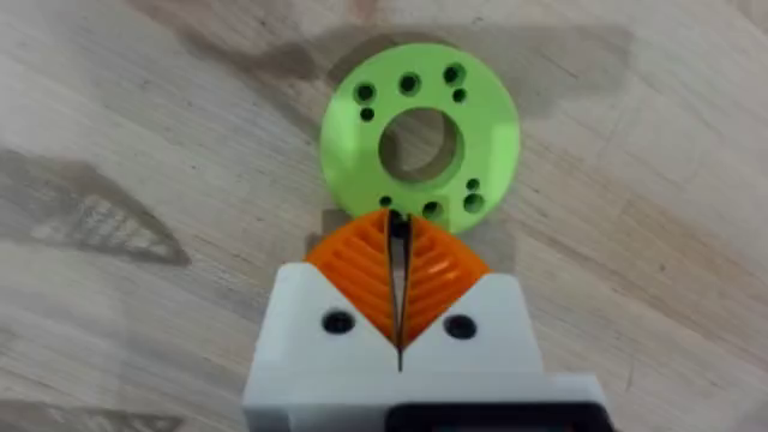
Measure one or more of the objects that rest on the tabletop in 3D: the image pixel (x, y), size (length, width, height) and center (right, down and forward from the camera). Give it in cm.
green plastic ring: [450, 81], [8.6, 7.1, 4.9], [1.9, -3.5, 18.7] cm

